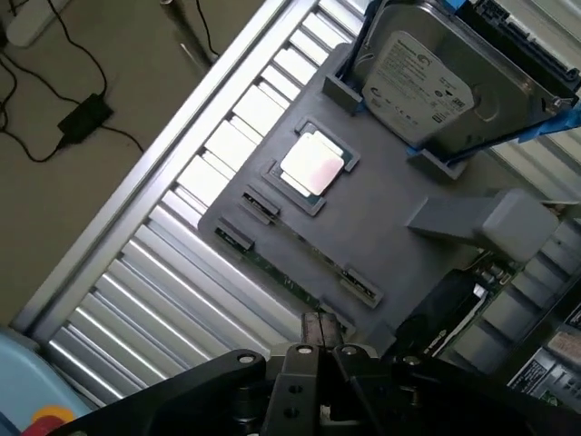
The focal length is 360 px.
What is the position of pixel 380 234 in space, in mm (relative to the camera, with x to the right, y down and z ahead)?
(79, 11, 309)

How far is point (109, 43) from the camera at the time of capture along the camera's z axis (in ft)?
3.784

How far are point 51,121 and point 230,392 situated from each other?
4.498 ft

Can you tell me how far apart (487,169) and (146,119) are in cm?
110.5

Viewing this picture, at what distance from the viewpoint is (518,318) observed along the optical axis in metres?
0.318

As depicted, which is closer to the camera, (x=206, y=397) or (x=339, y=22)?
(x=206, y=397)

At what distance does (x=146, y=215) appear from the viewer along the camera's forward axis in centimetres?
31.8

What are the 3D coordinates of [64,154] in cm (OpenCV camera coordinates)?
(-74.6, -22.3, 117.4)

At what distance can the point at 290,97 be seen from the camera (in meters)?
0.312

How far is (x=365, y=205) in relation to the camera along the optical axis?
1.011 feet

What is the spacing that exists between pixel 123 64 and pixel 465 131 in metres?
1.226

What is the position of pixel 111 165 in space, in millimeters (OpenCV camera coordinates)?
(-591, -187, 1176)

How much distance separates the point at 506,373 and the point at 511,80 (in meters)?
0.255

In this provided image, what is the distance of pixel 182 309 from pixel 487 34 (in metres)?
0.296

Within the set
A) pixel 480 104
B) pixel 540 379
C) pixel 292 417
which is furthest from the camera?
pixel 540 379

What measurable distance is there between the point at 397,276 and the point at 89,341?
0.284 metres

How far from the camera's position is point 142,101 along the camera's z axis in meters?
1.160

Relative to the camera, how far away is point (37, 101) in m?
1.166

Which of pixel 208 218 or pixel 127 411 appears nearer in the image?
pixel 127 411

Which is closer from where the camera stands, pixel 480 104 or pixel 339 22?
pixel 480 104

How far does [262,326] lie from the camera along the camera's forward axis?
31.9 centimetres

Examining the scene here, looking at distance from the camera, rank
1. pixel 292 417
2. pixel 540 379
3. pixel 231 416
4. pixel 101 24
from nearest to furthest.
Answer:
pixel 292 417
pixel 231 416
pixel 540 379
pixel 101 24

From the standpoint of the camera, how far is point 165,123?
1163mm
